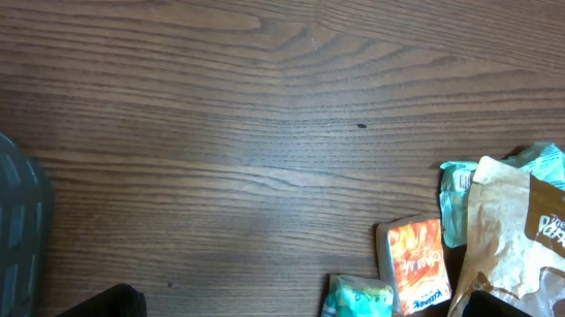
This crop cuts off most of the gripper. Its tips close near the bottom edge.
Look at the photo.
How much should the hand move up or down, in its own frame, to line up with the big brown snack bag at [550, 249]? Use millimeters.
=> Move the gripper 84 mm down.
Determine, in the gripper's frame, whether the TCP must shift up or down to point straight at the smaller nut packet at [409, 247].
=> It's down.
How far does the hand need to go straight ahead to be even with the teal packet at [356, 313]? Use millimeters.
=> Around 118 mm forward.
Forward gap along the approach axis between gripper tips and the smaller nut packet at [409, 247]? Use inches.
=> 6.2 in more.
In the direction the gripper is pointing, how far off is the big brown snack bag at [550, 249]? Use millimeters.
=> 139 mm ahead.
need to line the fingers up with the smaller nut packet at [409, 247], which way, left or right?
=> Right, judging by the image.
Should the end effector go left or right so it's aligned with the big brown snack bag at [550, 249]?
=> From what I can see, right.
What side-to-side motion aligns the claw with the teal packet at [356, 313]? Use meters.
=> 0.043 m to the right.
